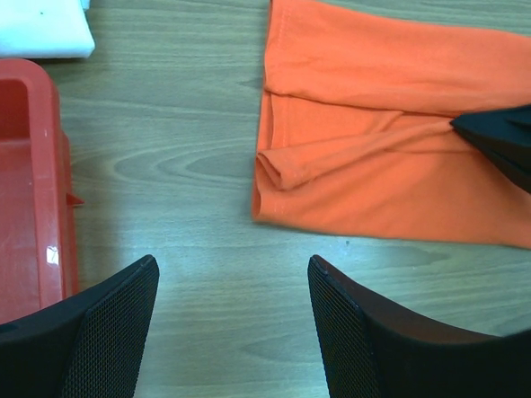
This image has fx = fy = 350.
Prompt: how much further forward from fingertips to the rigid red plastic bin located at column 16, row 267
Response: It's 5.6 cm.

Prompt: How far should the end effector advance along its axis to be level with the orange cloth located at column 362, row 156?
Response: Approximately 15.1 cm.

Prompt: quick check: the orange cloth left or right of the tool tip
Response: From what I can see, right.

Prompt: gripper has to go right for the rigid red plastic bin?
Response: nope

